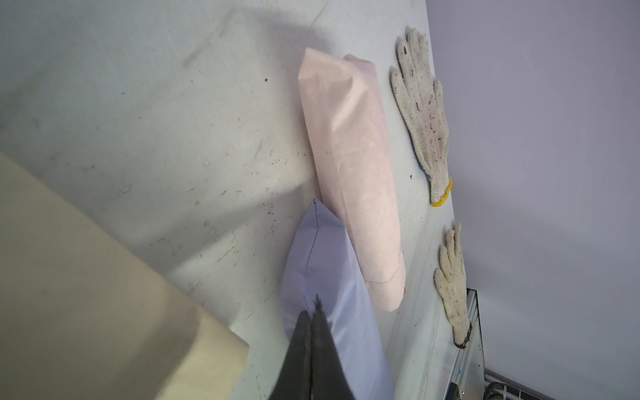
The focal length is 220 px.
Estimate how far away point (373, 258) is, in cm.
15.6
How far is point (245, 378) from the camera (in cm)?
13.1
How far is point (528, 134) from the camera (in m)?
0.364
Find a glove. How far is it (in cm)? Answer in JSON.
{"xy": [416, 89], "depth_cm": 28.9}
